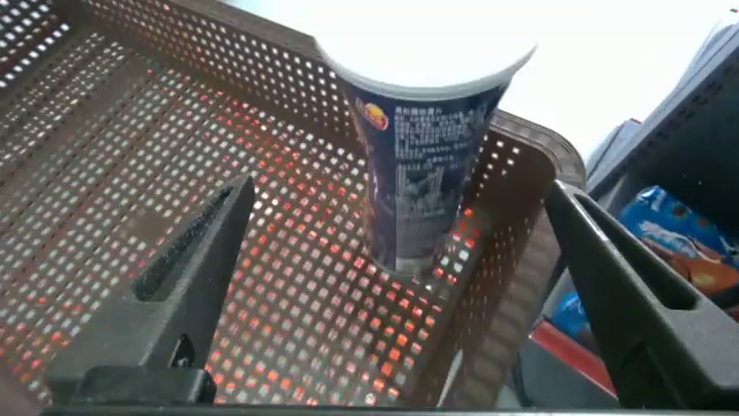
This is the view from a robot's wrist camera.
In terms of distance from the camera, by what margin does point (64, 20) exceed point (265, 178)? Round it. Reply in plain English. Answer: Relative to point (265, 178), point (64, 20) is further back by 3 inches.
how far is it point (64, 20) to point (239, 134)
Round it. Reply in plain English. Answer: Between point (64, 20) and point (239, 134), the distance is 11 inches.
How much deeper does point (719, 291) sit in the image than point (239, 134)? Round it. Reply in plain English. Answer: Point (719, 291) sits deeper in the scene than point (239, 134), by 5 inches.
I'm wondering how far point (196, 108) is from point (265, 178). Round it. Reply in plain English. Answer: The segment joining point (265, 178) and point (196, 108) has a length of 4 inches.
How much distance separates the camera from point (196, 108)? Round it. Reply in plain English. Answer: Measured from the camera, point (196, 108) is 14 inches away.
